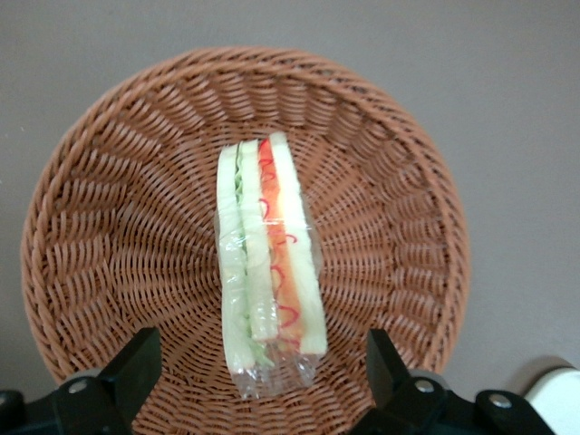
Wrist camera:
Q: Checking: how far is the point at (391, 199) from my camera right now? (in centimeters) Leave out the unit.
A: 26.6
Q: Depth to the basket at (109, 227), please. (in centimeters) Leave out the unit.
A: 26.4
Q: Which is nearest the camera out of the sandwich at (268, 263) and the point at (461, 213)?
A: sandwich at (268, 263)
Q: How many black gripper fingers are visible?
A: Two
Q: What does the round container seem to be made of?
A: Woven wicker
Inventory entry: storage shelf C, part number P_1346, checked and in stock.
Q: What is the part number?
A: P_1346
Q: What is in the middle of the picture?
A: It is a sandwich in clear plastic wrapping.
